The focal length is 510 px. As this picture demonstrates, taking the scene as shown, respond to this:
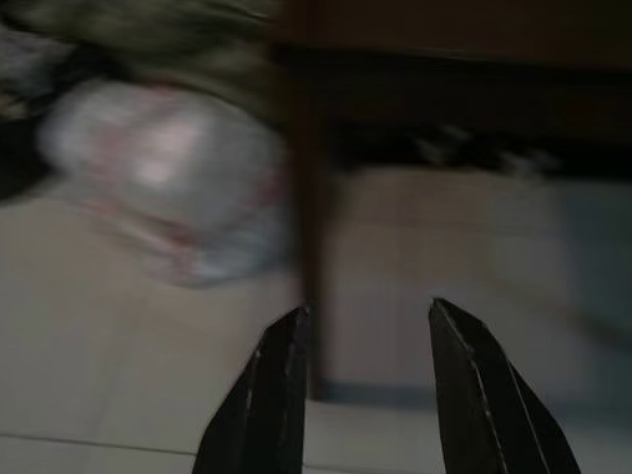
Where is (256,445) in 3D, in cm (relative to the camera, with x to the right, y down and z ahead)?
(-0.8, 2.9, 7.0)

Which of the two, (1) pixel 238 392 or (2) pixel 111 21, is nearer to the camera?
(1) pixel 238 392

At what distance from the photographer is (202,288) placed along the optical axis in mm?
1074

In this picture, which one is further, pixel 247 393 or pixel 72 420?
pixel 72 420

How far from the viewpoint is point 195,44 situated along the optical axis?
101.1 cm

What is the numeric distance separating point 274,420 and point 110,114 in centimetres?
112.4

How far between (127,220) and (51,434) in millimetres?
451

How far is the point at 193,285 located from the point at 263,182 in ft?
0.86

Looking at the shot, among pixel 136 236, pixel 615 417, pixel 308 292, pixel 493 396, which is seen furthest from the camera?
pixel 136 236

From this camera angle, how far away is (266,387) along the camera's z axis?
0.265ft

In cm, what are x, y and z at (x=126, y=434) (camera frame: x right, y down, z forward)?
(-33.3, 34.8, 89.4)

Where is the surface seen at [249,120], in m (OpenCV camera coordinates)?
(-0.132, -0.234, 1.046)

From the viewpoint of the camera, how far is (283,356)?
0.09 m

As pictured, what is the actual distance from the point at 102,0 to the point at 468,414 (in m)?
1.16

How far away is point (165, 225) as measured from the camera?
1.07 m

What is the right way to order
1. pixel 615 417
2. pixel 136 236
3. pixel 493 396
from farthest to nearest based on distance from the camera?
pixel 136 236 > pixel 615 417 > pixel 493 396

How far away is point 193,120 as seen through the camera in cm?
97.6

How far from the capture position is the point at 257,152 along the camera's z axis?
101.5cm

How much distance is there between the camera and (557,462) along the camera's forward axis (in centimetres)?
6.8

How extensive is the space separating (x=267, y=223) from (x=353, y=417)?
0.43m

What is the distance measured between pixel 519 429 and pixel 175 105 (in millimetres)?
1052

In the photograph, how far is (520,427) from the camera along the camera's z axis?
7.2 cm
